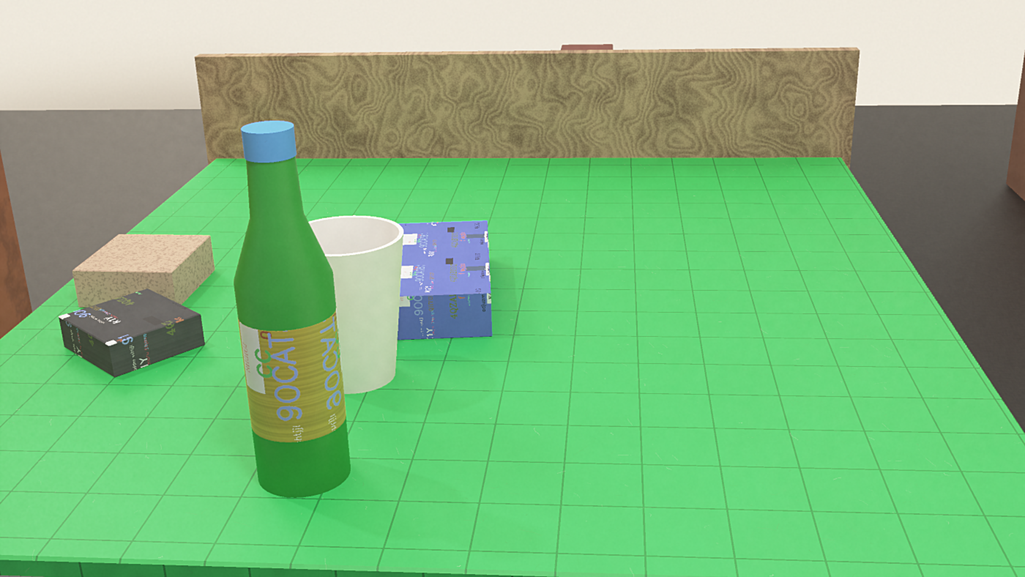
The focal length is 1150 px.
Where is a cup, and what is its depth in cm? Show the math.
Pixel: (364, 295)
Opposite edges: (354, 216), (388, 382)
Span in the image = sqrt((388 - 354)**2 + (382 - 216)**2) = 169 px
Real span ~ 13.0 cm
Distance from the camera = focal length * real span / span in the image = 1150 * 13.0 / 169 = 88.5 cm
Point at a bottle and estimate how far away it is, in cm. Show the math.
Pixel: (288, 327)
Opposite edges: (264, 122), (309, 495)
Span in the image = sqrt((309 - 264)**2 + (495 - 122)**2) = 376 px
Real span ~ 23.5 cm
Distance from the camera = focal length * real span / span in the image = 1150 * 23.5 / 376 = 71.9 cm
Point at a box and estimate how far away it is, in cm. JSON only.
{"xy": [445, 281], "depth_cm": 95.2}
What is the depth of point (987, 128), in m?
4.849
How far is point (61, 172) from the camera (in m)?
4.583
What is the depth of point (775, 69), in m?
1.378
